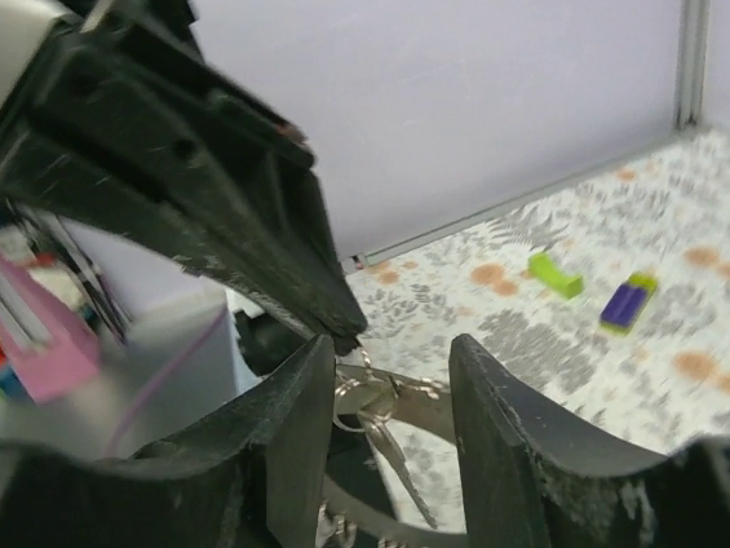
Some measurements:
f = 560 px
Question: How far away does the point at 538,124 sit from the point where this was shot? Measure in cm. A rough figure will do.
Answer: Approx. 92 centimeters.

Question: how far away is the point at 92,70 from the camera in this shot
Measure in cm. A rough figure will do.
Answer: Approx. 16 centimeters.

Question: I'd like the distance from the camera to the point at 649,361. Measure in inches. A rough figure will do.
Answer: Approx. 23 inches.

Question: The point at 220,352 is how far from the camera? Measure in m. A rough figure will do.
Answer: Approx. 0.78 meters.

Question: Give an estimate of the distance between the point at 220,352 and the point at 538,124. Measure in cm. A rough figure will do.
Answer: Approx. 62 centimeters.

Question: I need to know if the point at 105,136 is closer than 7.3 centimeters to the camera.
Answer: No.

